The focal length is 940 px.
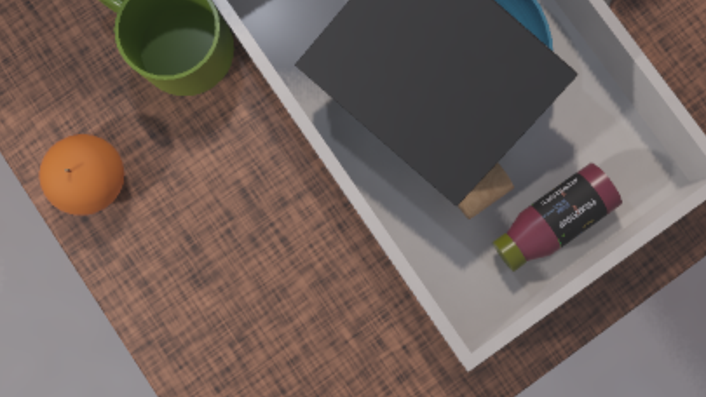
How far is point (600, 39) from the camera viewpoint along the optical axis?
77.7cm

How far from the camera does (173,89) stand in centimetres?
79.4

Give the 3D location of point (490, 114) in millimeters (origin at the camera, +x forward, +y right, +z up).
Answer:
(715, 106, 65)

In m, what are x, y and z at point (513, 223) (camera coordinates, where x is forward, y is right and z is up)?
(0.783, 0.134, -0.020)

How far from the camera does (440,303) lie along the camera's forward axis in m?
0.804

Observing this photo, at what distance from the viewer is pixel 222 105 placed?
32.41 inches

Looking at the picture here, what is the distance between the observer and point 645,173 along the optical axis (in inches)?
31.74

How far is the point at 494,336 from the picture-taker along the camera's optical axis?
0.730 m

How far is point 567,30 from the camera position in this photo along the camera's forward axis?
81.6 cm

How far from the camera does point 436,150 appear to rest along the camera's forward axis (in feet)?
2.388

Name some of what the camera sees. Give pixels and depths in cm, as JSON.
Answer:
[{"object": "box", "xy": [434, 67], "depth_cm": 71.3}, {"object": "mug", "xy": [171, 35], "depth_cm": 82.4}]
